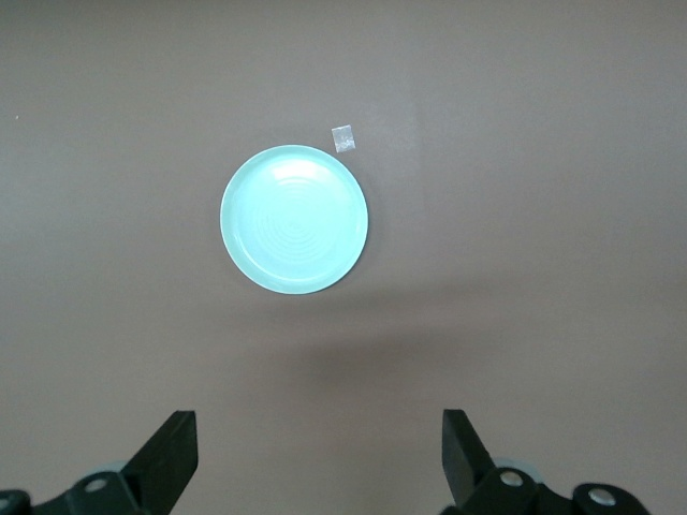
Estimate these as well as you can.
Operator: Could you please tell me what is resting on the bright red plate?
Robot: The plate is actually pale turquoise rather than red, and nothing is resting on it.
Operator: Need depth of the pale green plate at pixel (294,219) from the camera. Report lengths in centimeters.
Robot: 52.8 centimeters.
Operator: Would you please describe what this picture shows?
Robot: A round, pale turquoise plate lies on a plain grey-brown surface with a small pale square piece near its upper right edge, while two black gripper fingers reach in from the bottom corners.
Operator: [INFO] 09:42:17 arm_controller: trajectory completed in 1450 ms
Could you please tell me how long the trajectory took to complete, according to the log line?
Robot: The trajectory took 1450 ms to complete.
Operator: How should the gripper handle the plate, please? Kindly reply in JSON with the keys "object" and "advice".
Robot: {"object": "plate", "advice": "Approach slowly, grip it gently by the rim and keep it level while lifting."}
